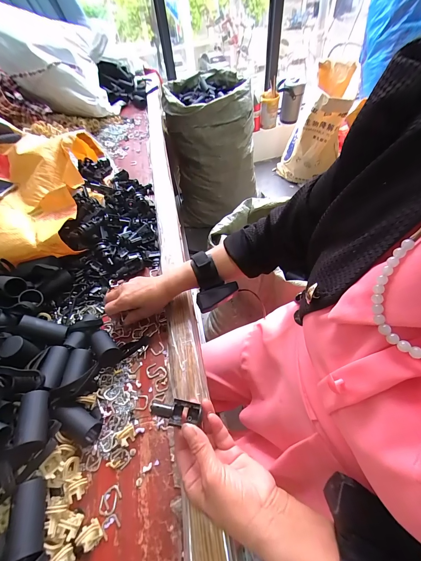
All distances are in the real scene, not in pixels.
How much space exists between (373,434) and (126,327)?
36.0 cm

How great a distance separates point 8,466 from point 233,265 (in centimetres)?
36.7

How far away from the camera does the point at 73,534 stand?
0.906ft

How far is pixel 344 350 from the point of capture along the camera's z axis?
0.19m

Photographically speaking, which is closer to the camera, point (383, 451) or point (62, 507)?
point (383, 451)

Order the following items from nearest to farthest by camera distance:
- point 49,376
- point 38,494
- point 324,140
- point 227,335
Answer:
point 38,494, point 49,376, point 227,335, point 324,140

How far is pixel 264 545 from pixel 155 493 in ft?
0.49

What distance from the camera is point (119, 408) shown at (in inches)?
13.89

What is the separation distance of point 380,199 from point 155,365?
0.35 m

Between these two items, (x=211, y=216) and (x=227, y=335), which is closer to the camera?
(x=227, y=335)

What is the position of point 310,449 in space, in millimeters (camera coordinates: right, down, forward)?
(118, 200, 301)

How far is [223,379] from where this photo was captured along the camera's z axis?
1.570 ft

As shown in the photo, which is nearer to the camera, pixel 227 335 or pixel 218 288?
pixel 218 288

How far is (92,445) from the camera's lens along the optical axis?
12.91 inches

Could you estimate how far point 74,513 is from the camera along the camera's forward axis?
29.0cm

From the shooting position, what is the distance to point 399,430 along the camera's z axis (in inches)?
6.31

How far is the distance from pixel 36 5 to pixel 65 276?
1.49 m

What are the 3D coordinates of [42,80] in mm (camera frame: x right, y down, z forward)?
(-526, -626, 796)

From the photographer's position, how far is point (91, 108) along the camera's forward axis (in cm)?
87.8

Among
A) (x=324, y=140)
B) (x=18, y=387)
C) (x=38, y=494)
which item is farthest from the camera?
(x=324, y=140)

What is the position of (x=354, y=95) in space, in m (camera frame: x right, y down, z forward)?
(0.695, -0.893, 1.227)

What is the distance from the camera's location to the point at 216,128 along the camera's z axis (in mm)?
1006

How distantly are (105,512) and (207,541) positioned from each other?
121 mm
